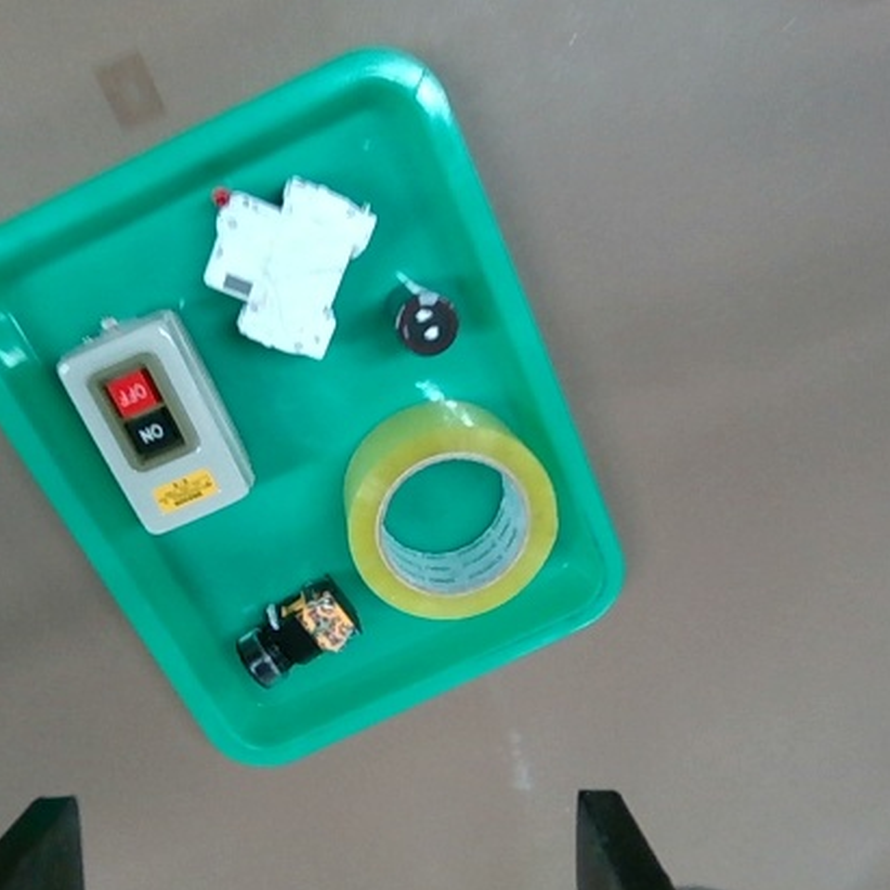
If one arm comes in from the left edge of the photo and another from the right, which arm is farther from the green tray at <115, 245>, right or left?
=> right
Is it a mistake to think the green tray at <115, 245> is smaller in real life than the tape?
=> yes
If each had a box made to fit it snugly and you swapped their boxes, which would rattle around loosely, the green tray at <115, 245> or the tape?
=> the tape
